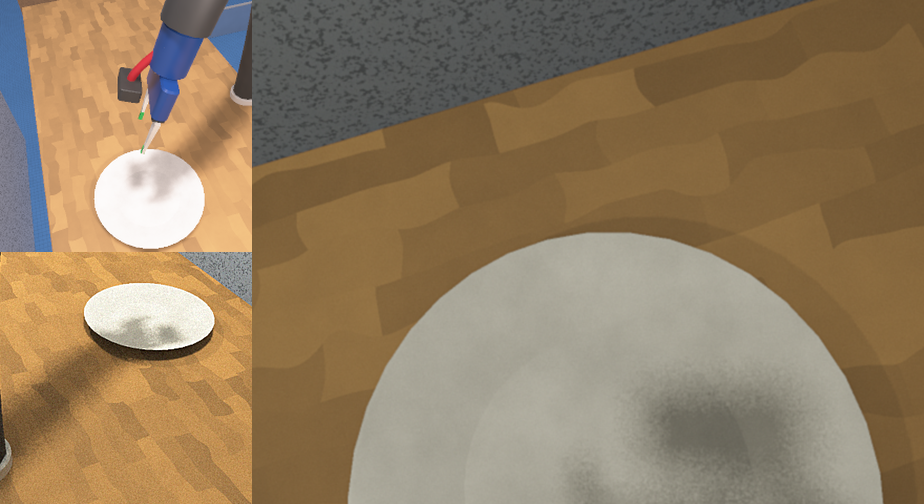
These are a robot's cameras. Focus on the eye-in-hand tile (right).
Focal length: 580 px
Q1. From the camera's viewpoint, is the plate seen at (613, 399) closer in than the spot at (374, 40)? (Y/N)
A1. Y

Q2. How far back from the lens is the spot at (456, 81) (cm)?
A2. 79 cm

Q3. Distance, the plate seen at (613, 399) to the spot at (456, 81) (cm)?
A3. 60 cm

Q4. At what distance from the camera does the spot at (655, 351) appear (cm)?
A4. 32 cm

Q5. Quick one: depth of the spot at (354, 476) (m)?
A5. 0.30 m

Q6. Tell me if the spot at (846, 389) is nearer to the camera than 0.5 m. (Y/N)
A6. Y

